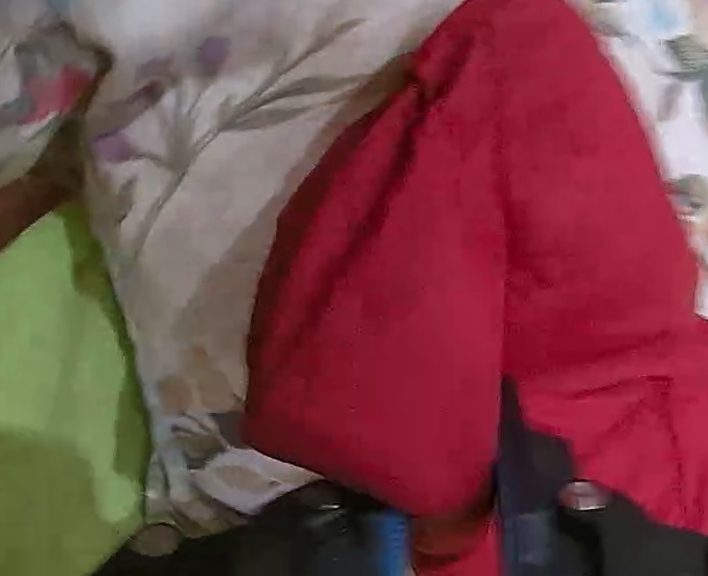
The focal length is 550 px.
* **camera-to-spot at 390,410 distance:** 83 millimetres
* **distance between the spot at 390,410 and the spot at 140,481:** 105 millimetres
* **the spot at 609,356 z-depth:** 129 millimetres
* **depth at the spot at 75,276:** 173 millimetres
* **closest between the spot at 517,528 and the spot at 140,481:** the spot at 517,528
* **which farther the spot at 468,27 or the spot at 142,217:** the spot at 142,217
